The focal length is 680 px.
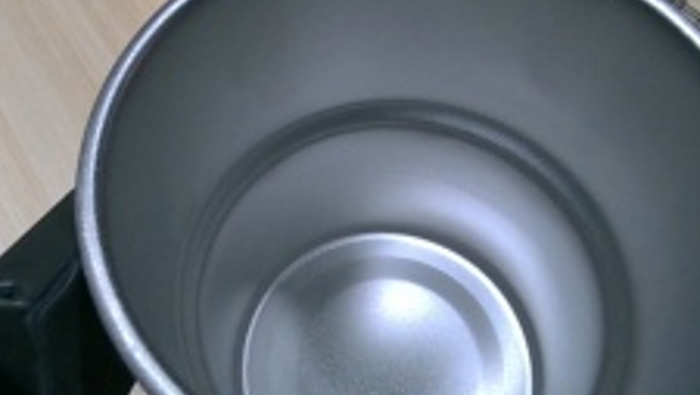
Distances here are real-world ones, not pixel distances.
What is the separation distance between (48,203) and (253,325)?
0.364ft

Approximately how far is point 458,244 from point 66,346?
76mm

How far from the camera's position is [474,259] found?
0.13 metres

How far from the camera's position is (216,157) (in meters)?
0.10

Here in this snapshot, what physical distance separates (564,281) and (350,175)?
40 millimetres

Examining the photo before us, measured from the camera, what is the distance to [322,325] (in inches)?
4.87

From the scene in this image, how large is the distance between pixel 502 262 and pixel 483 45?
0.04 metres

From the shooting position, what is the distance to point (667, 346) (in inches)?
3.24

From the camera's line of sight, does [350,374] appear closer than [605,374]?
No

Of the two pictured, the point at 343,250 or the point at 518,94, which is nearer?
the point at 518,94

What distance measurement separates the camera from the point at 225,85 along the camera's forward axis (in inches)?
3.59

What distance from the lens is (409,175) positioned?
12.1cm

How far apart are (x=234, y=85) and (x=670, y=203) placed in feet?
0.19

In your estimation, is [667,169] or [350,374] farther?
[350,374]

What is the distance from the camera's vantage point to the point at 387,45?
0.10 metres

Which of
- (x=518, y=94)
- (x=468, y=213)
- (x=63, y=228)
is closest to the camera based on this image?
(x=63, y=228)

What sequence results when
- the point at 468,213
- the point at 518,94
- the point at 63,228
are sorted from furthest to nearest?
the point at 468,213
the point at 518,94
the point at 63,228

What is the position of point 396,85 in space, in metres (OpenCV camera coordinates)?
(0.007, -0.018, 0.106)

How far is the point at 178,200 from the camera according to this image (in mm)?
90

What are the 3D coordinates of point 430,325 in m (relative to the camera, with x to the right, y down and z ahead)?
(0.014, 0.023, 0.123)

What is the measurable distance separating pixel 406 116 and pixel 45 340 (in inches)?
2.60

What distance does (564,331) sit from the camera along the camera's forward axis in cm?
10.7

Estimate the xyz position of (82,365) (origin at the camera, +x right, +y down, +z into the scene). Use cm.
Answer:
(-2.9, 1.8, 7.3)
